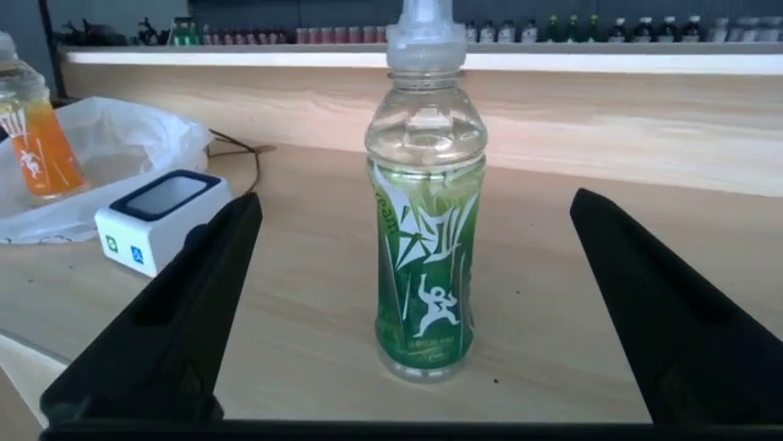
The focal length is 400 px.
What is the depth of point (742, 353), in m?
0.07
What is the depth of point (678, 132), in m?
0.49
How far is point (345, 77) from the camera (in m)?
0.66
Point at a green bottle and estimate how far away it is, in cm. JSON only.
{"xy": [422, 282], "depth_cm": 23.7}
